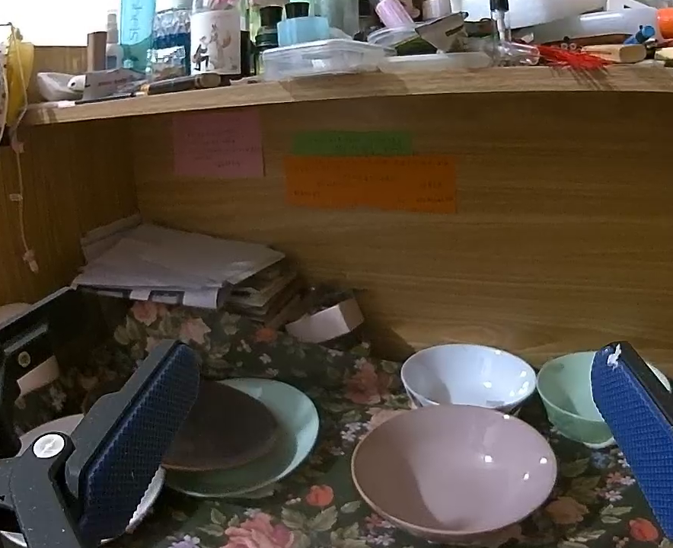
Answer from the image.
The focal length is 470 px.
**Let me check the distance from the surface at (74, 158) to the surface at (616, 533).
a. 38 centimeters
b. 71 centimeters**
b

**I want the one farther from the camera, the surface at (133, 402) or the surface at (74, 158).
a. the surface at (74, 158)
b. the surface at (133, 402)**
a

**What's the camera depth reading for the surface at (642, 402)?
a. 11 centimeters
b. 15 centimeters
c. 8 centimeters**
c

